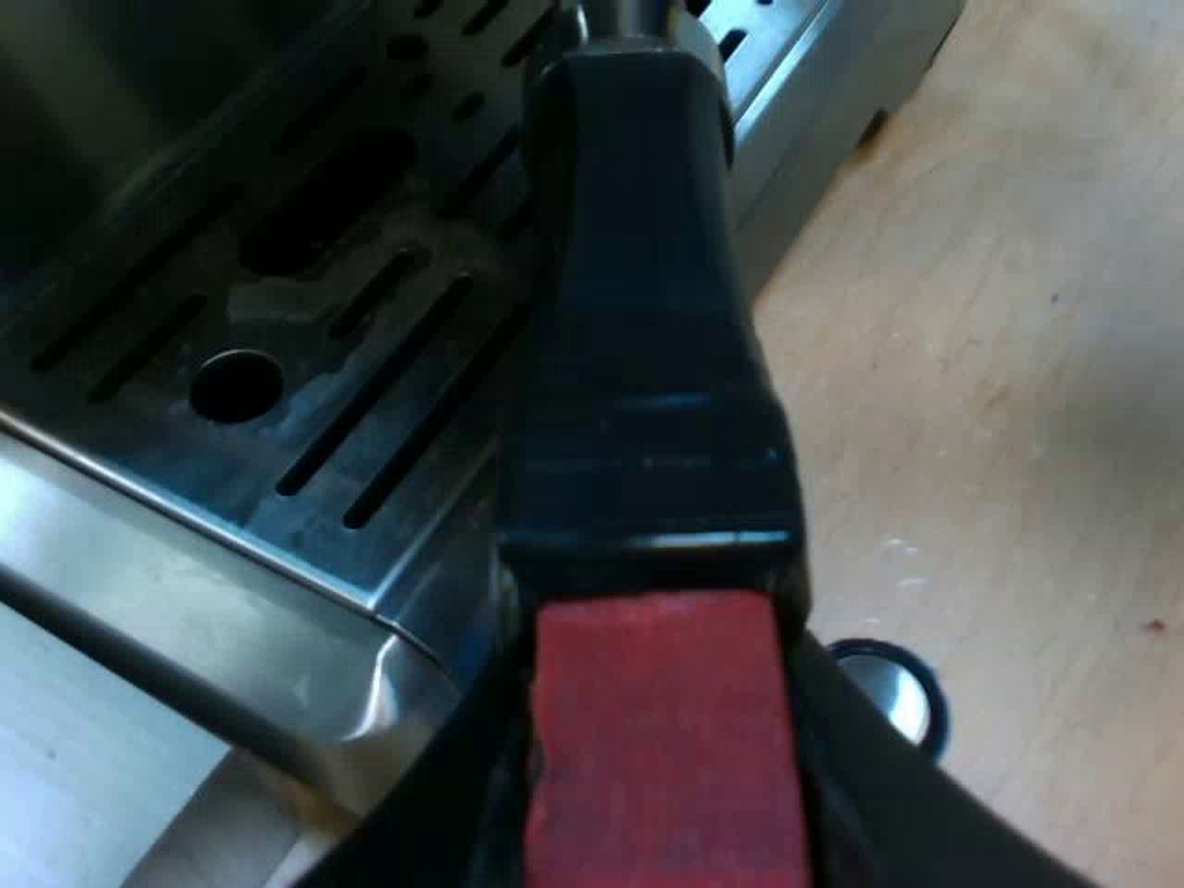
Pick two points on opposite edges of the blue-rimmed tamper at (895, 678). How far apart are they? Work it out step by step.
True span: about 2.0 cm
Edge pixels: (860, 639), (948, 738)
Apparent span = sqrt((948 - 860)^2 + (738 - 639)^2) = 132 px
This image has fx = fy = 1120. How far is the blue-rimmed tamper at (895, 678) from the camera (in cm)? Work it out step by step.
Depth = focal length * true span / apparent span = 1120 * 2.0 / 132 = 17.0 cm
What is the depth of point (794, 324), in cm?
31.7
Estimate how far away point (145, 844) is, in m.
0.183
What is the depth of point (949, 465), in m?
0.289
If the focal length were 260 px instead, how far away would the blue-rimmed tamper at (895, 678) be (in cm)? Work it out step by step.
Depth = focal length * true span / apparent span = 260 * 2.0 / 132 = 3.9 cm
